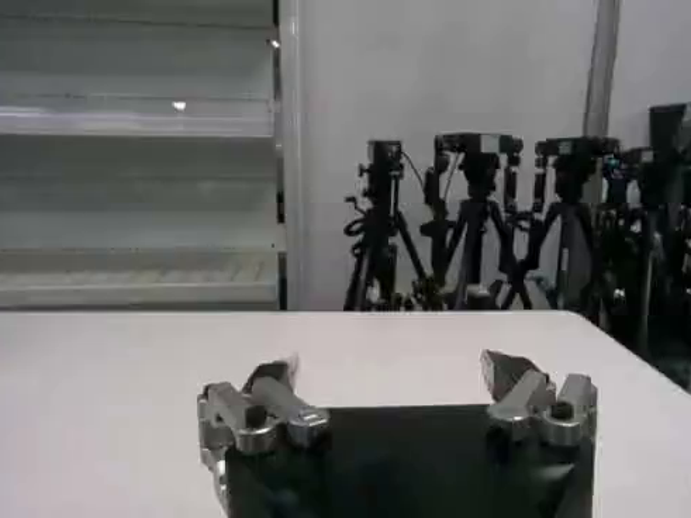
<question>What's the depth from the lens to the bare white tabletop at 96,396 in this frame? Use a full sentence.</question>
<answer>The estimated depth of the bare white tabletop at 96,396 from the camera is 0.50 m.</answer>
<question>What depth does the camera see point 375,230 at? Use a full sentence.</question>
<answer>Point 375,230 lies at roughly 1.15 m from the camera.</answer>
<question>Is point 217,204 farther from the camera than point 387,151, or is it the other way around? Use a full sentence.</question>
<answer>In terms of distance to the camera, between point 217,204 and point 387,151 the larger belongs to point 217,204.</answer>
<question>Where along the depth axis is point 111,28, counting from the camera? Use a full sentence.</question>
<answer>Seen from the camera, point 111,28 lies at a depth of 1.35 m.</answer>
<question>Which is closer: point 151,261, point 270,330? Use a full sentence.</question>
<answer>Comparing point 151,261 with point 270,330, the nearer to the camera is point 270,330.</answer>
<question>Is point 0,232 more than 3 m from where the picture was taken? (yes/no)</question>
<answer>No.</answer>
